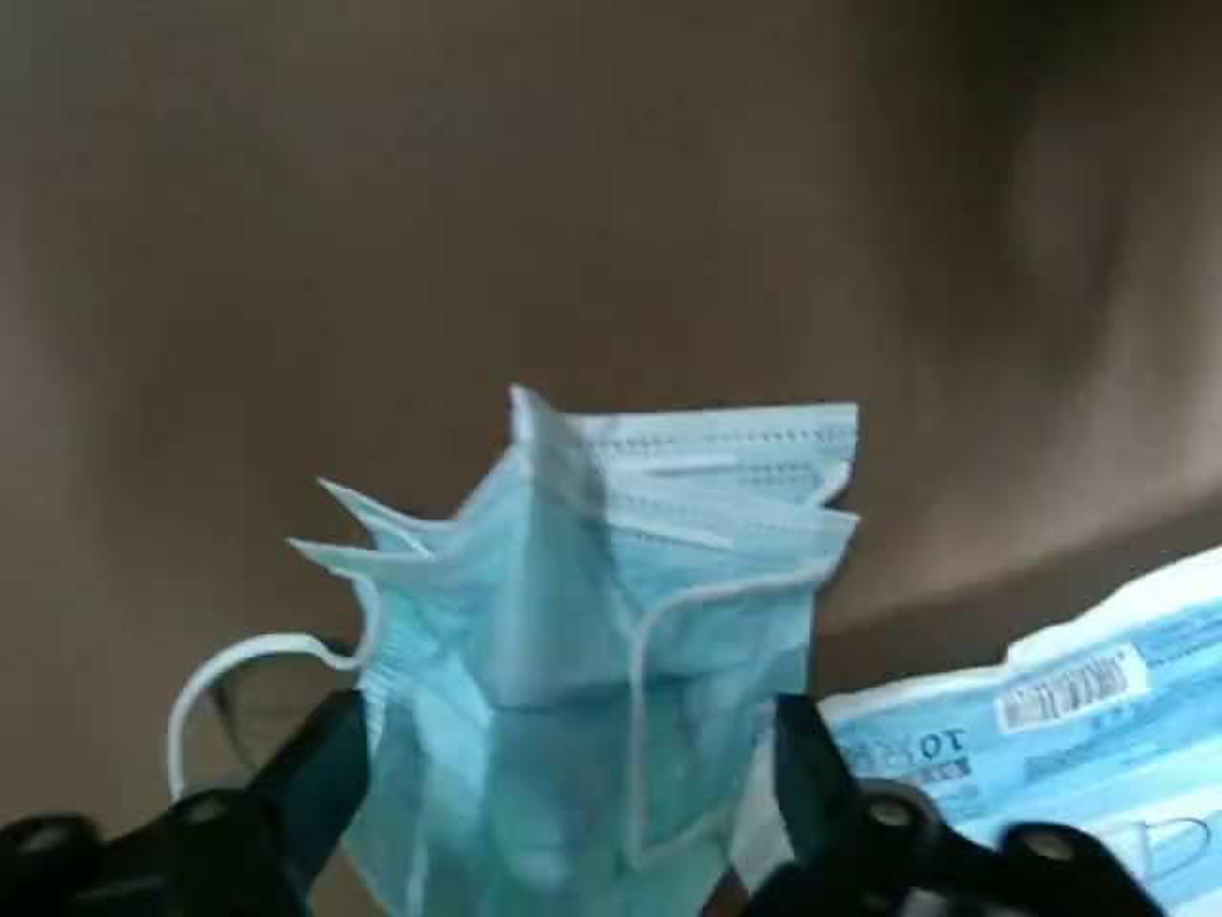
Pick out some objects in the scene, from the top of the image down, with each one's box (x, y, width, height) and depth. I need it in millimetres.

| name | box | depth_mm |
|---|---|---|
| blue plastic mask package | [168, 390, 687, 525] | 140 |
| blue plastic mask package | [733, 548, 489, 369] | 165 |

